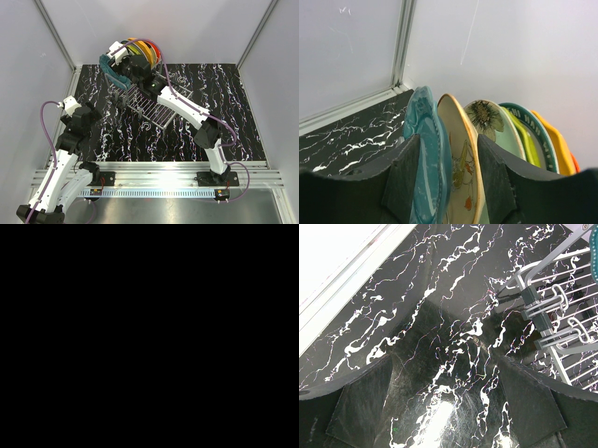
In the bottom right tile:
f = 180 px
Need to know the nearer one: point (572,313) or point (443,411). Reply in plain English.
Of the two, point (572,313) and point (443,411), the one nearest the camera is point (443,411).
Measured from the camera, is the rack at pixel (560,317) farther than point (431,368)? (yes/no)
yes
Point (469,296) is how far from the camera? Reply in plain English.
The range from the camera to point (469,296) is 394 millimetres.
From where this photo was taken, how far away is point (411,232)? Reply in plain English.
From the viewpoint of this photo, point (411,232) is 402 millimetres away.
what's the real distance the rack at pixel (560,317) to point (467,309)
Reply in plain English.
The real-world distance between the rack at pixel (560,317) and point (467,309) is approximately 231 millimetres.
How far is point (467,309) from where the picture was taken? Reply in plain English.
Point (467,309) appears at a camera distance of 386 millimetres.
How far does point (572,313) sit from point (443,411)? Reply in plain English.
The estimated distance from point (572,313) to point (443,411) is 378 millimetres.
